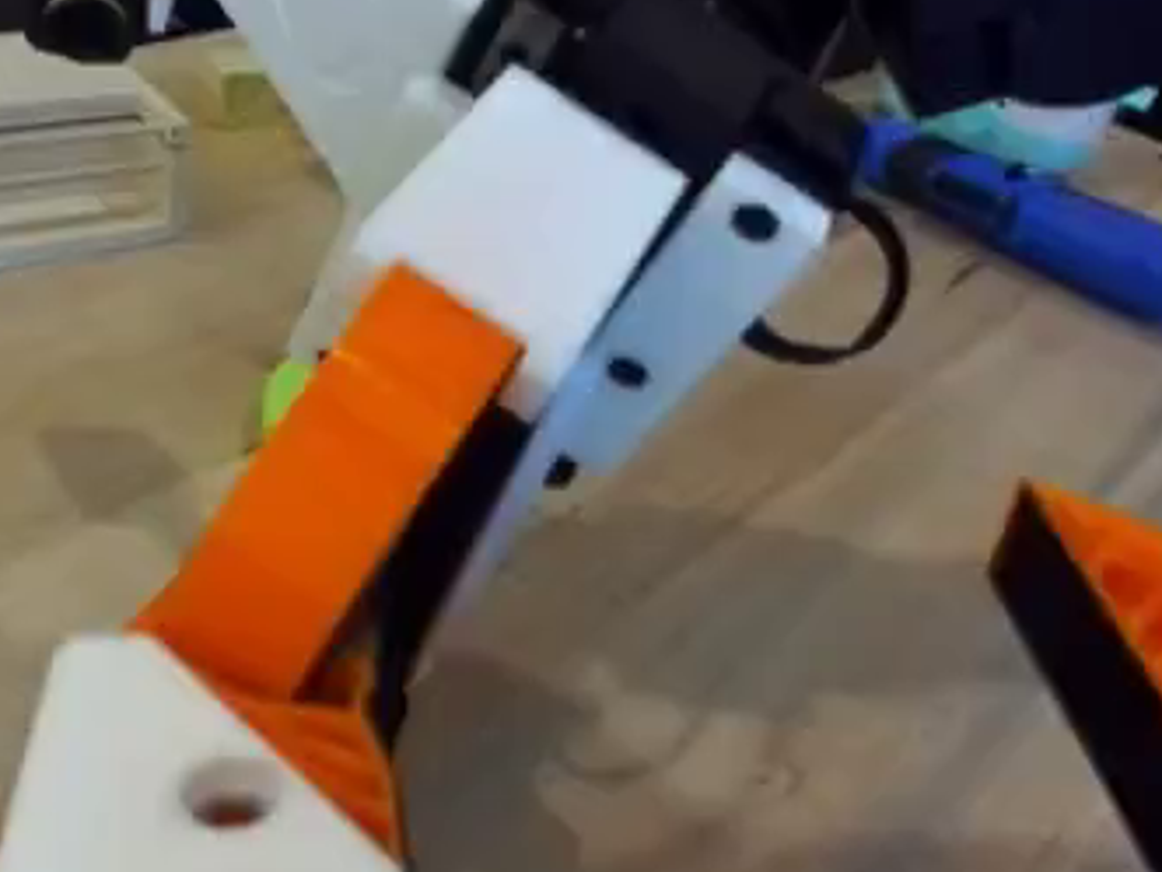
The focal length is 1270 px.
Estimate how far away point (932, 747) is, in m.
0.392
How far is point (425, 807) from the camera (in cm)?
34.5
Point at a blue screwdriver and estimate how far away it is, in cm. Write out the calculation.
Position in the image: (1083, 239)
Edge pixels: (1041, 271), (1075, 194)
Apparent size = √((1075 - 1041)² + (271 - 194)²) = 84 px
Real size ≈ 4.1 cm
Distance from the camera = focal length · real size / apparent size = 1270 · 4.1 / 84 = 62.0 cm
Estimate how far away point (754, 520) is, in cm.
46.7
